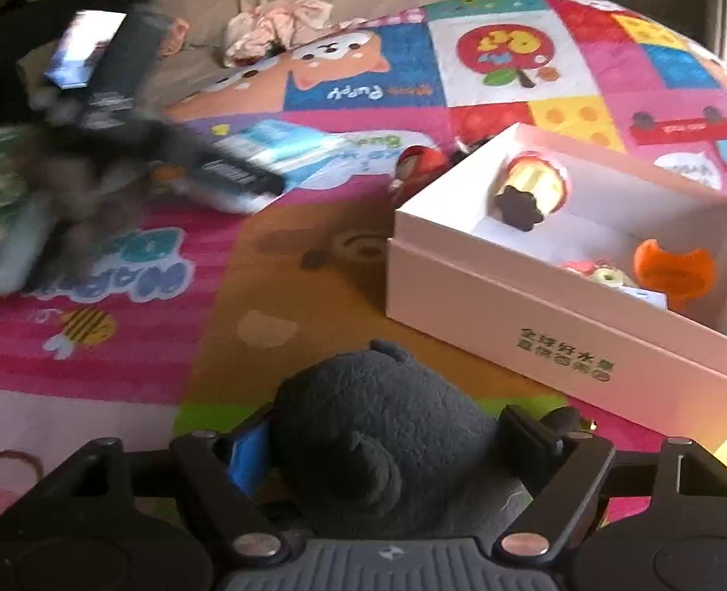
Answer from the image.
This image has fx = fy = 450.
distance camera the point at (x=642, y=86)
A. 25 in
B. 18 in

B

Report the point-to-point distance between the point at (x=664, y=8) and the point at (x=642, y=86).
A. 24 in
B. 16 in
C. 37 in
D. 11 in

C

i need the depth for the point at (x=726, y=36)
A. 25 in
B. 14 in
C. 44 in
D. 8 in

A

